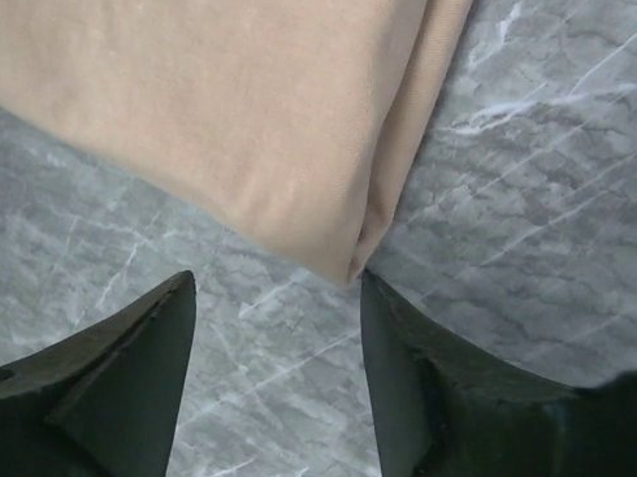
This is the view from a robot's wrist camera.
Question: What distance separates the spot at (558, 21) from the camera?
Answer: It's roughly 0.134 m from the lens.

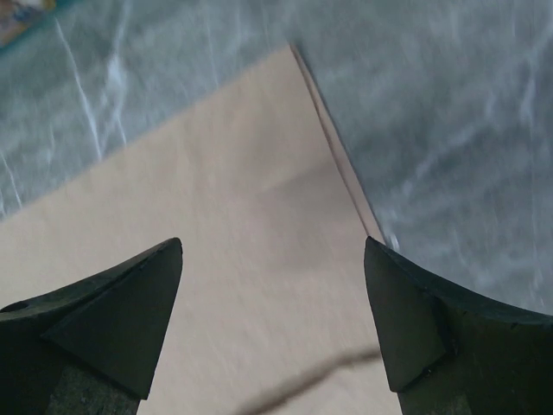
Question: What distance separates the spot at (212, 175) from the camera?
Answer: It's roughly 0.201 m from the lens.

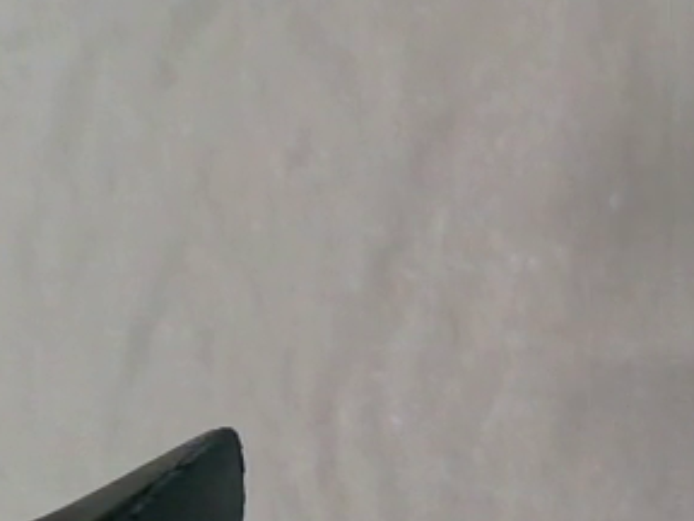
Question: What distance separates the spot at (1, 8) from the camera?
Answer: It's roughly 0.283 m from the lens.

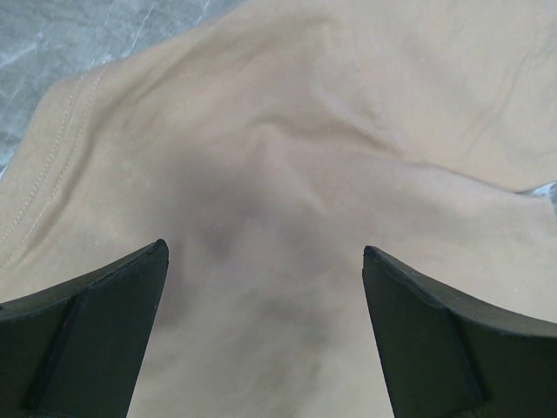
Question: What distance separates the spot at (386, 244) from the camera?
Answer: It's roughly 0.238 m from the lens.

